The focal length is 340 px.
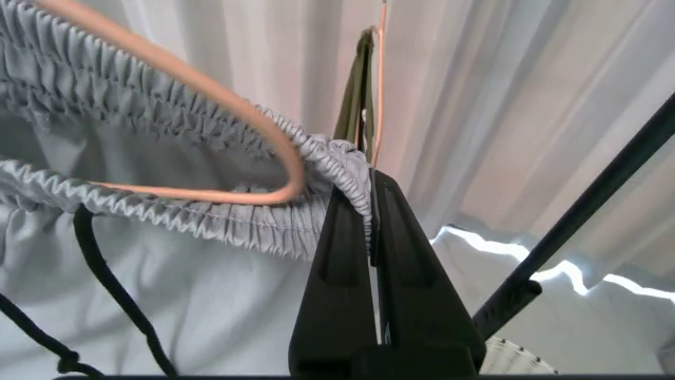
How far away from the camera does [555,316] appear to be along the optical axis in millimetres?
1252

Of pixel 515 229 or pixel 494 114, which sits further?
pixel 515 229

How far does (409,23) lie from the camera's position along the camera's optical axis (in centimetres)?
96.3

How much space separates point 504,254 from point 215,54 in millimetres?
1386

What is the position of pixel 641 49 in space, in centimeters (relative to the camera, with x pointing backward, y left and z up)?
(-83.5, -77.7, 35.3)

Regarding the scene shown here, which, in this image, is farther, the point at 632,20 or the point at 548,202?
the point at 548,202

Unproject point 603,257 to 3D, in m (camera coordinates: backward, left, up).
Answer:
(-1.261, -1.027, -0.254)

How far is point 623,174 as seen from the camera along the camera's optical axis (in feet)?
1.027

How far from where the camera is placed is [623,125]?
97.1 centimetres

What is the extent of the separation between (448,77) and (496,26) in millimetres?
183

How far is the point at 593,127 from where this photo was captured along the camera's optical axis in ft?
3.282

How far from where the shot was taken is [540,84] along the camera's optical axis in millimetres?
963

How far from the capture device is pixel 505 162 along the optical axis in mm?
1170

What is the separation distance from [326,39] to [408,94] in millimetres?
316

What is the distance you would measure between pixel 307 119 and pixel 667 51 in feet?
3.383

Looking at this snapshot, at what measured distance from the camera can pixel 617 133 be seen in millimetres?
994

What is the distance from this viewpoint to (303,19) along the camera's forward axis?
1048 millimetres

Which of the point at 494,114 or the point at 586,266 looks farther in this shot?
the point at 586,266

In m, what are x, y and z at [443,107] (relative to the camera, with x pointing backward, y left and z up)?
(-1.092, -0.357, 0.267)

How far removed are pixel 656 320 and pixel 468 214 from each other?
0.795 m

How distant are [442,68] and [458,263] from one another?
765 mm
